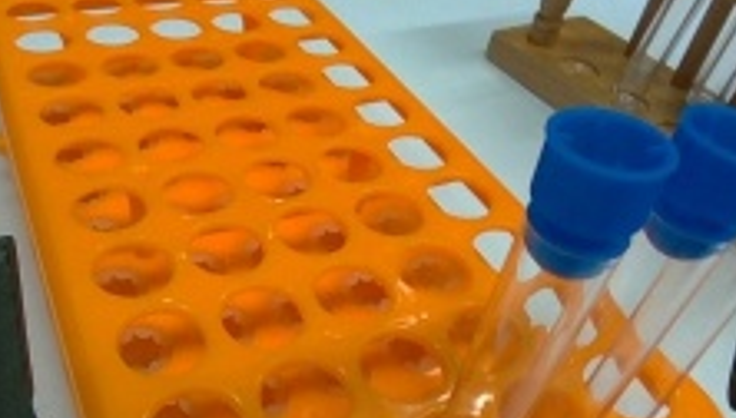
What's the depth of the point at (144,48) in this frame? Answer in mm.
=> 238 mm
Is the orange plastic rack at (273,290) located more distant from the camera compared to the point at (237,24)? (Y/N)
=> N
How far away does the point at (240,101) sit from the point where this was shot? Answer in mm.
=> 230 mm
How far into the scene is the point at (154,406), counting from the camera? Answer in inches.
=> 5.3 in
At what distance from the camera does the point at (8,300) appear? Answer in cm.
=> 7.8 cm
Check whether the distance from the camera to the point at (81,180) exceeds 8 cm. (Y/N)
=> Y
